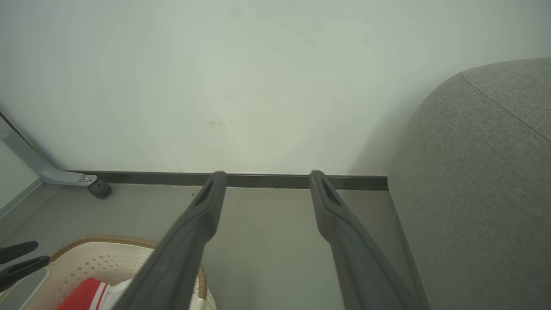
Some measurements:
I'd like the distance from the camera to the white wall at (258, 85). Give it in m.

0.403m.

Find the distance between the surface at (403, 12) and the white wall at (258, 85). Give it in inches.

9.9in.

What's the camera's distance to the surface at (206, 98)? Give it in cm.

43.7cm.

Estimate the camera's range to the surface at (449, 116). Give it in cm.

25.4cm.

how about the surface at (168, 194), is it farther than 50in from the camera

No.

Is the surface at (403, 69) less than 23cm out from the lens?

No.

